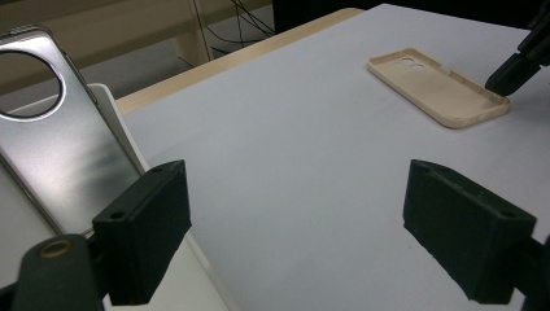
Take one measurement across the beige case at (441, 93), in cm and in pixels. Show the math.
True span ≈ 17.0 cm
Opposite edges: (373, 57), (487, 118)
Apparent span = √((487 − 373)² + (118 − 57)²) = 129 px
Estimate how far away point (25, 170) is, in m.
0.222
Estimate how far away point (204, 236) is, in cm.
23.1
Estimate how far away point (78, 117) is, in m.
0.235
